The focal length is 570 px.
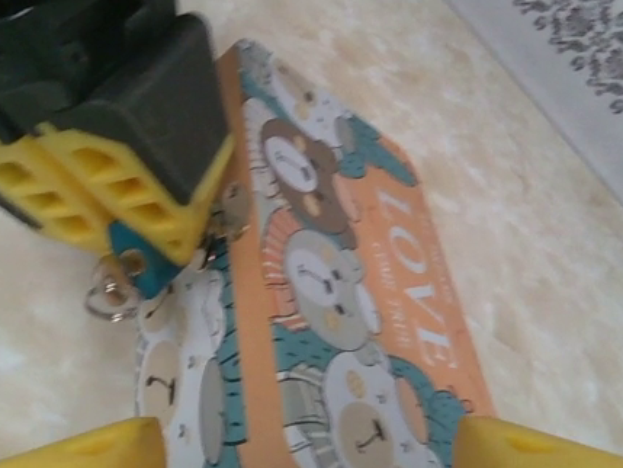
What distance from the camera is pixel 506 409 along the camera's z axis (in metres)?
0.33

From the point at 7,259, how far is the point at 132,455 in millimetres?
208

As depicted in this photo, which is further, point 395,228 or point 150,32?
point 395,228

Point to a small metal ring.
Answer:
(106, 300)

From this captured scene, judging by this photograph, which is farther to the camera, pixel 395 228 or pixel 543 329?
pixel 543 329

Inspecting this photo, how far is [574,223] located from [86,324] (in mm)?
402

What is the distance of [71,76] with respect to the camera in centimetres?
11.4

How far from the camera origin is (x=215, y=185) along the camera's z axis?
6.30 inches

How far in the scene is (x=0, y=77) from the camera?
0.12 m

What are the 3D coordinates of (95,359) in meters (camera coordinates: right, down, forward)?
(-0.093, 0.054, 0.245)

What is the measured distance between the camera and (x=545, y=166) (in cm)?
51.7

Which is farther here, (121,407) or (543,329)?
(543,329)

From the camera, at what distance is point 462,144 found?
474 millimetres

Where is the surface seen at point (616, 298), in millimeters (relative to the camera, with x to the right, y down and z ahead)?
(240, 51, 450)

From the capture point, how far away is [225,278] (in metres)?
0.18

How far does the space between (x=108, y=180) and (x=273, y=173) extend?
0.07m

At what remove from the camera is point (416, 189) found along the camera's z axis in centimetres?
29.6

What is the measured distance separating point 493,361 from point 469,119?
0.775 ft
